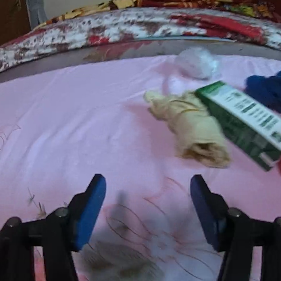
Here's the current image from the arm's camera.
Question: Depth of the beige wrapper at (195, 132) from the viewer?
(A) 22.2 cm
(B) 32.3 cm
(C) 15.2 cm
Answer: C

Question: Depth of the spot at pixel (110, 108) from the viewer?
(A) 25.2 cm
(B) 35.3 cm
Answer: A

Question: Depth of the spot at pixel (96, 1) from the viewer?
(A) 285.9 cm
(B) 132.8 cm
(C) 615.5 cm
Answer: B

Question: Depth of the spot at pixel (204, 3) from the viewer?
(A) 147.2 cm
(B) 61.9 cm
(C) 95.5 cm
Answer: C

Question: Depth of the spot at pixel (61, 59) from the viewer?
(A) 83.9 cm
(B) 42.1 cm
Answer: B

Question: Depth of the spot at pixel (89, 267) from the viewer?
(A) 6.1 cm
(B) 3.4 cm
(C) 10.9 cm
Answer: C

